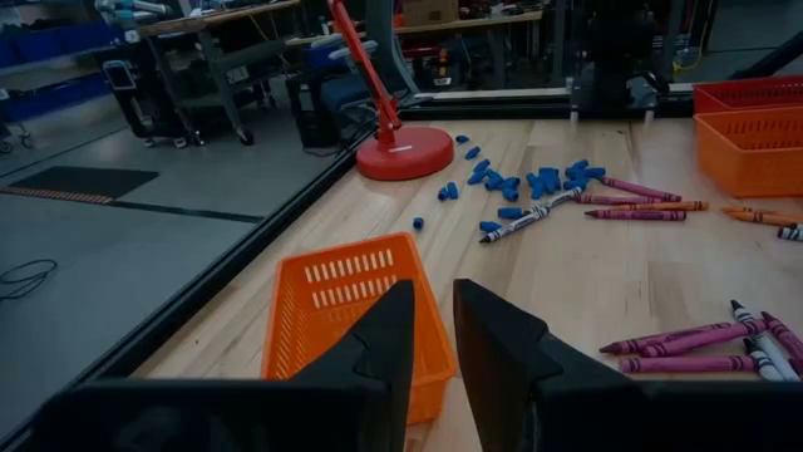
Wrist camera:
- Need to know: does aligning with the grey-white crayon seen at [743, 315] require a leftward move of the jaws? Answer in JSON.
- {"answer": false}
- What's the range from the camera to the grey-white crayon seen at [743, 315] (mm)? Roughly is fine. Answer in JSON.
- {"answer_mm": 284}
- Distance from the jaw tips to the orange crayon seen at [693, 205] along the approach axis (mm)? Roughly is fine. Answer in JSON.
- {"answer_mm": 293}
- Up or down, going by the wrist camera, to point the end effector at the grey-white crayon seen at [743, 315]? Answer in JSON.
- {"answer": "down"}
